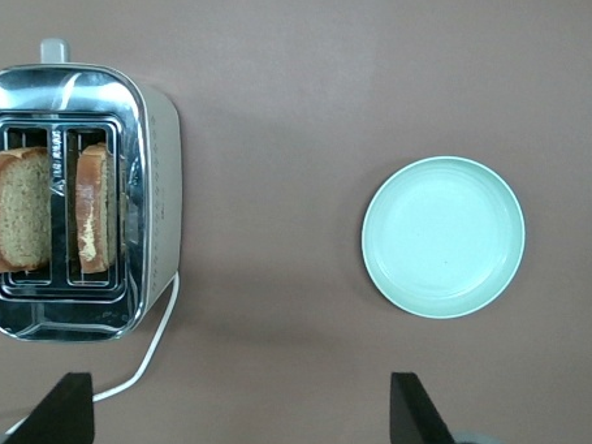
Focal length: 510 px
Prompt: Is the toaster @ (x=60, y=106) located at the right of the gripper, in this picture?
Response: Nope

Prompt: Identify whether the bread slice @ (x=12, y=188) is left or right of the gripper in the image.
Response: Left

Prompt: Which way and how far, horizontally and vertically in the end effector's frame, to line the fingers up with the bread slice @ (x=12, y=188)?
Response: Left 20.9cm, up 4.2cm

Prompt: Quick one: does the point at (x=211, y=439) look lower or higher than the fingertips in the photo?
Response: Lower

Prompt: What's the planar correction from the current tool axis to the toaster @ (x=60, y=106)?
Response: Left 17.5cm, up 11.1cm

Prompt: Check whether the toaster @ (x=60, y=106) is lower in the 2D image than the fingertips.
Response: Nope

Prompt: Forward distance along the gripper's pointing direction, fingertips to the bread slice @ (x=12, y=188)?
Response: Approximately 25.7cm

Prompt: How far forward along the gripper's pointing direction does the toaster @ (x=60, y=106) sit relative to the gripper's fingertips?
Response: Approximately 27.8cm

